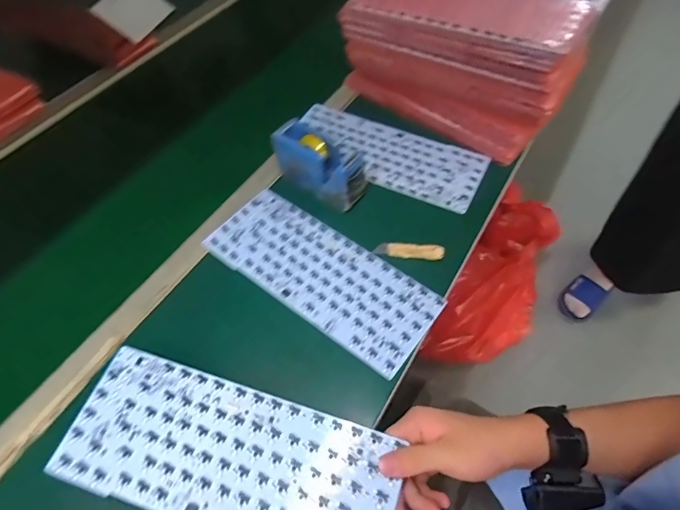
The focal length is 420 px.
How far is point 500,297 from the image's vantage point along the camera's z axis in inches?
45.78

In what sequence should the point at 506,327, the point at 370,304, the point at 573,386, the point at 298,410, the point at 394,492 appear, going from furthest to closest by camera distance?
the point at 573,386 → the point at 506,327 → the point at 370,304 → the point at 298,410 → the point at 394,492

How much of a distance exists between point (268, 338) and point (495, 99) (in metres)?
0.440

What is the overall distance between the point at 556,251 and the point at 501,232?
245 millimetres

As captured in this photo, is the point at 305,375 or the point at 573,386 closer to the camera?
the point at 305,375

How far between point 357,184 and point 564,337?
1.147 metres

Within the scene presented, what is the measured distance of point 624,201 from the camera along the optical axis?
1.051m

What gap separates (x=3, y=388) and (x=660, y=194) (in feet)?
4.244

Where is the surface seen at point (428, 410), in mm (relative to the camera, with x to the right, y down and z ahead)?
(86, 151, 404)

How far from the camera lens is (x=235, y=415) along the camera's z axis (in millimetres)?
405

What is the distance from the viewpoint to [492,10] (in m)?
0.564

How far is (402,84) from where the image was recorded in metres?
0.645

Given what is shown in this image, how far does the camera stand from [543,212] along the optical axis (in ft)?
4.344

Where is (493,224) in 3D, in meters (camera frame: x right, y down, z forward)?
(0.451, -0.090, 1.212)

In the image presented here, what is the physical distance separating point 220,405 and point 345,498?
14.5 centimetres

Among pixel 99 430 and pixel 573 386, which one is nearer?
pixel 99 430

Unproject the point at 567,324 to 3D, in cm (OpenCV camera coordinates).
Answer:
(75.2, 22.9, 135.5)

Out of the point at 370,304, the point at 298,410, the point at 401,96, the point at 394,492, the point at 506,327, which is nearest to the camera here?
the point at 394,492

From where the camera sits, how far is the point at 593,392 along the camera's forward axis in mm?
1370

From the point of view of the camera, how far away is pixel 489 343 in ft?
3.753

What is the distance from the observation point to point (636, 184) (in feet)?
3.275

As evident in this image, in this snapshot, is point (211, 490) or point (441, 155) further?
point (441, 155)

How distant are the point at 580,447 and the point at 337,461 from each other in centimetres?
22.5
